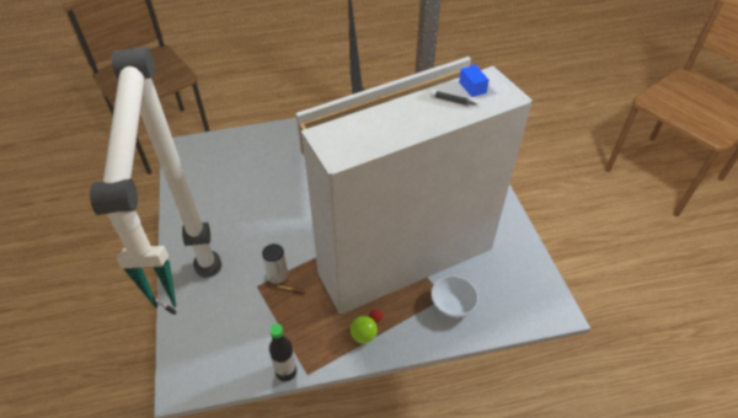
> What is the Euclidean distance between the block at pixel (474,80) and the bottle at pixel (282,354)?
2.7ft
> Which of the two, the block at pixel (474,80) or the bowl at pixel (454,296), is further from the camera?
the bowl
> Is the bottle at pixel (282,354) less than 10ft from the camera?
yes
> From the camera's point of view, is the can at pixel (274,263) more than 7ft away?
no
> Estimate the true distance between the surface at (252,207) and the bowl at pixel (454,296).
2.4ft
